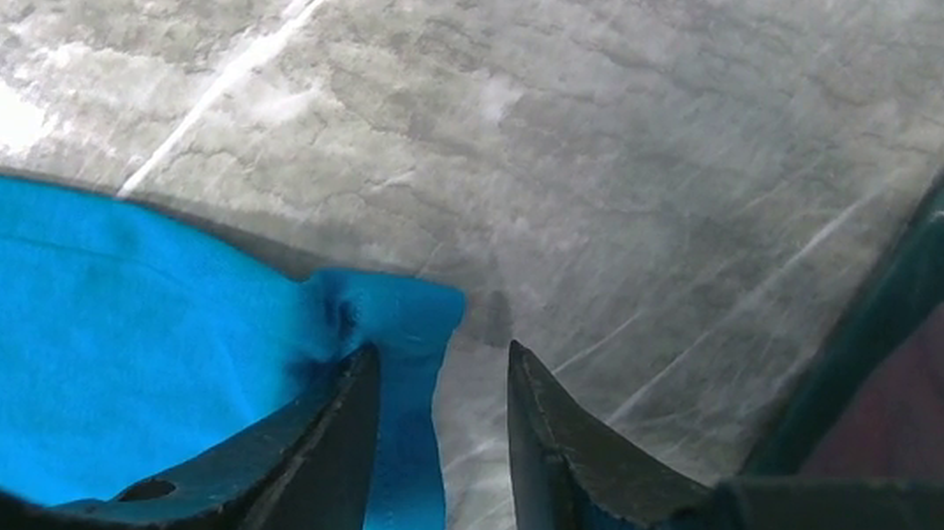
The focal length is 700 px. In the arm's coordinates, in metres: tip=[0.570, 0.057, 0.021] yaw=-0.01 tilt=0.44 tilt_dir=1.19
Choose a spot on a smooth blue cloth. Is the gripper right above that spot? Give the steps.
Smooth blue cloth: pixel (85, 340)
Where the gripper would land: (438, 354)
Offset right in the image ≈ -0.071 m
Offset up in the image ≈ 0.010 m
Image right, in the arm's axes = (cos(yaw), sin(yaw)) = (cos(-0.01), sin(-0.01)) = (1.000, -0.010)
Image up, in the arm's axes = (-sin(yaw), cos(yaw)) = (0.010, 1.000)
Move = offset right × image right + offset up × image up = -0.071 × (1.000, -0.010) + 0.010 × (0.010, 1.000) = (-0.071, 0.011) m
New position = tip + move = (0.570, 0.057) + (-0.071, 0.011) = (0.499, 0.068) m
Distance to move = √((-0.071)² + 0.011²) = 0.072 m
Lined up (within 0.02 m)? 0.072 ≥ 0.02, so no
